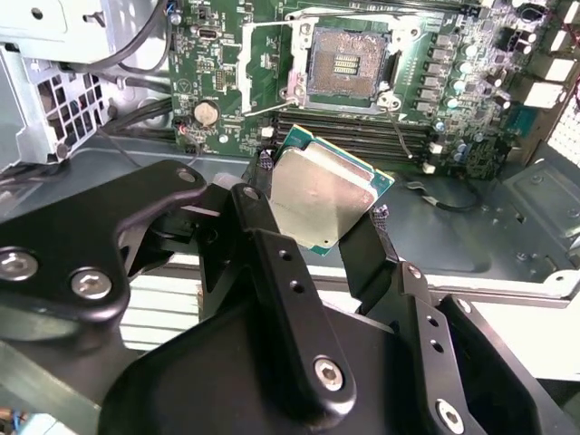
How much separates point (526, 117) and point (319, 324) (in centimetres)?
31.4

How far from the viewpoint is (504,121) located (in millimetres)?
310

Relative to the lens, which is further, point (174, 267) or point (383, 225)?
point (174, 267)

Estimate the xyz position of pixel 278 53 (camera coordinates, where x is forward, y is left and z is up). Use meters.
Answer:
(0.283, 0.008, 0.127)

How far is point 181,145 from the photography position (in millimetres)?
330

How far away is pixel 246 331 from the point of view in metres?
0.072

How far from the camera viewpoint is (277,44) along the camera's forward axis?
11.00 inches

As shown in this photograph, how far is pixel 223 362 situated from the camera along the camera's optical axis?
6.4 cm

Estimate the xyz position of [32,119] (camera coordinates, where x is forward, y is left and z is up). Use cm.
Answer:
(23.6, 17.1, 6.4)

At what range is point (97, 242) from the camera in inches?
2.81

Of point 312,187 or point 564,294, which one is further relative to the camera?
point 564,294

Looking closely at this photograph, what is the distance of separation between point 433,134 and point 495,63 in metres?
0.070

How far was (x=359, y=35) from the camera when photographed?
271mm

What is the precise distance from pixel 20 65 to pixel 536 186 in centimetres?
36.0

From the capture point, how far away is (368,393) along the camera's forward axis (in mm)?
71

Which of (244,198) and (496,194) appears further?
(496,194)

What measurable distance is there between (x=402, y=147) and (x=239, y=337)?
0.290m

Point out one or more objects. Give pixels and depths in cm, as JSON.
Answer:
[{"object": "cpu", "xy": [322, 194], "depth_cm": 15.1}]
